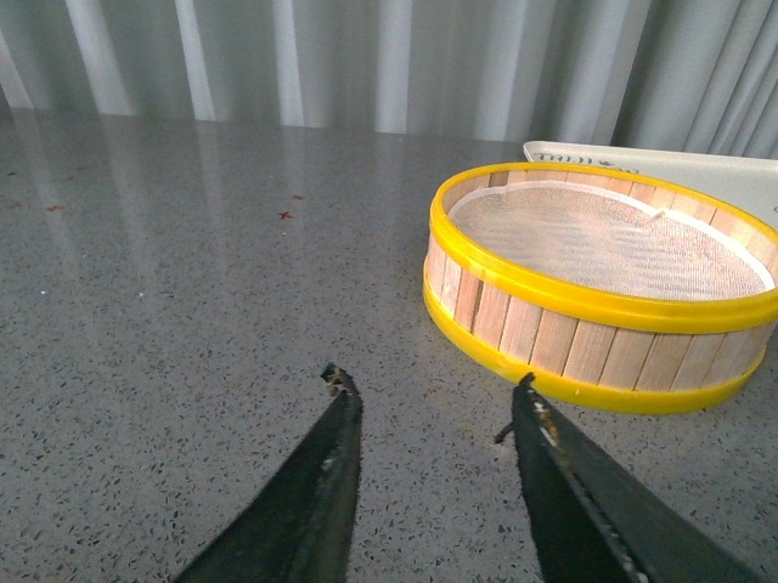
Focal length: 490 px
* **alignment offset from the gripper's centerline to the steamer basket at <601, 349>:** right by 9.5 centimetres; down by 7.0 centimetres
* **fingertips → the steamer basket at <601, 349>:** 16.5 centimetres
